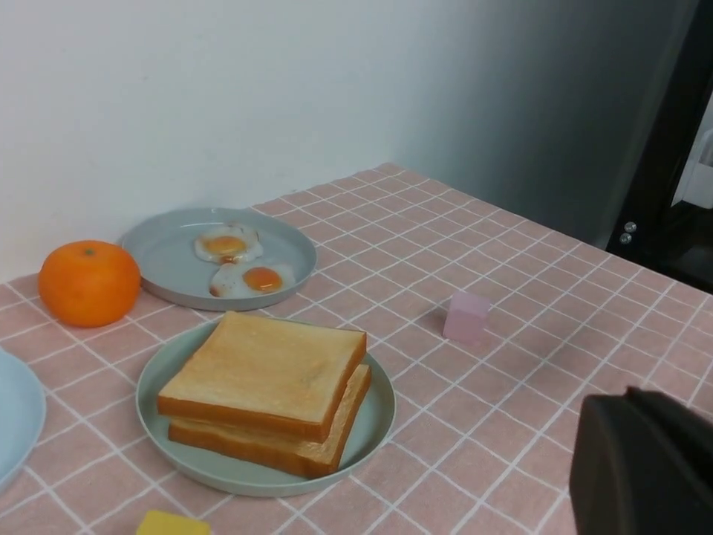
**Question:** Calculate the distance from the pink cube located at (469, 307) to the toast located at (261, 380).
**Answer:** 24.0 centimeters

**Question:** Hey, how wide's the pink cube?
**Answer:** 3.7 centimeters

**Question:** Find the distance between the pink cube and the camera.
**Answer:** 65.0 centimeters

